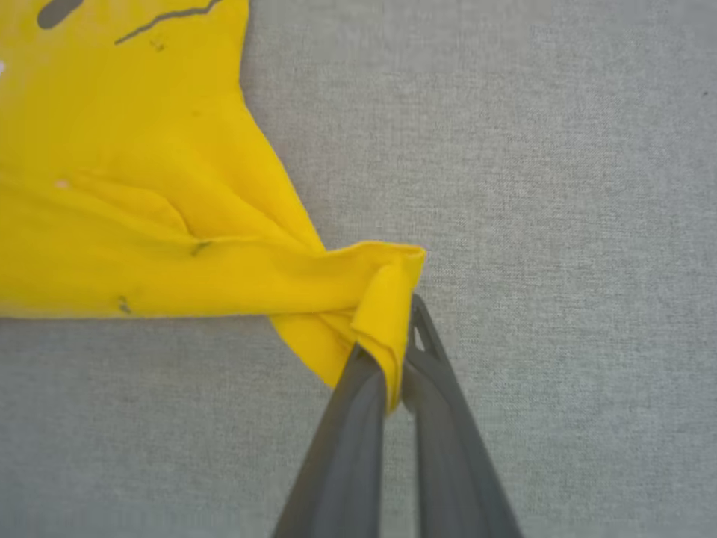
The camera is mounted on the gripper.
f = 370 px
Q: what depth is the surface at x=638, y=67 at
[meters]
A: Its depth is about 0.176 meters.
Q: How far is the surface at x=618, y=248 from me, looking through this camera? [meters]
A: It's roughly 0.155 meters from the lens.
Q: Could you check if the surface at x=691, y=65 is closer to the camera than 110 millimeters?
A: no
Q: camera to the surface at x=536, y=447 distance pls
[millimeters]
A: About 141 millimeters.
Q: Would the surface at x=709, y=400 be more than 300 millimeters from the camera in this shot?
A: no
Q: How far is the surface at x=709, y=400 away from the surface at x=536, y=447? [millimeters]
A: ~78 millimeters
